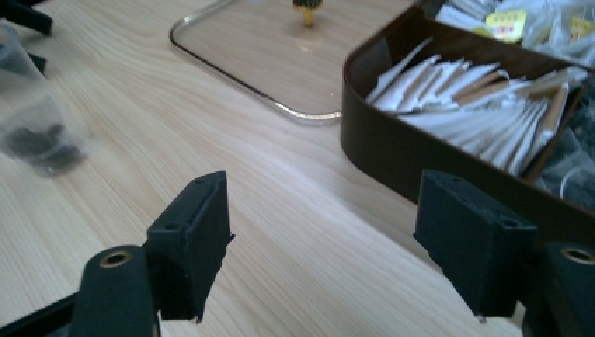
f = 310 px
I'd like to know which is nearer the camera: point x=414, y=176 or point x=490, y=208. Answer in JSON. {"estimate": "point x=490, y=208"}
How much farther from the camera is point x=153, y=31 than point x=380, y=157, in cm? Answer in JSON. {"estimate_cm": 16.9}
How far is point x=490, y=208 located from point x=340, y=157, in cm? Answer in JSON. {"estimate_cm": 16.0}
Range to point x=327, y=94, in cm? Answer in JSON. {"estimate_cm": 27.6}
